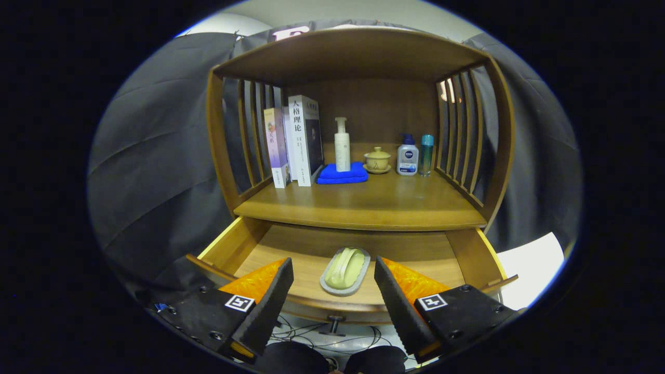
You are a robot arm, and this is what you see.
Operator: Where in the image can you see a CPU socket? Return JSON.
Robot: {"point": null}
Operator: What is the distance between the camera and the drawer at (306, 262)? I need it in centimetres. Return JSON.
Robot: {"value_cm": 32.7}
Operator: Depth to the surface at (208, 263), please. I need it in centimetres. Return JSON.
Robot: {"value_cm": 20.3}
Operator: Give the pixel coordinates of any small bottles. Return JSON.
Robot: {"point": [408, 156]}
